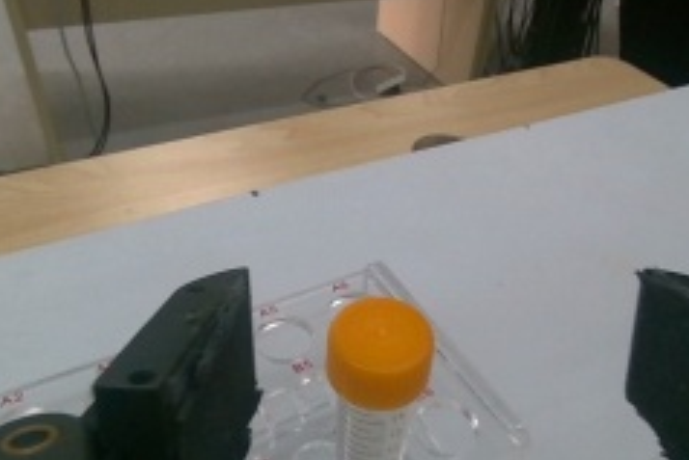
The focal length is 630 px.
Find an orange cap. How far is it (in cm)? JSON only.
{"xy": [380, 339], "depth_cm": 11.8}
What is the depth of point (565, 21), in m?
1.37
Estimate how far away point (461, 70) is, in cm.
181.8
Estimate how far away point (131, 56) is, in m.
1.90
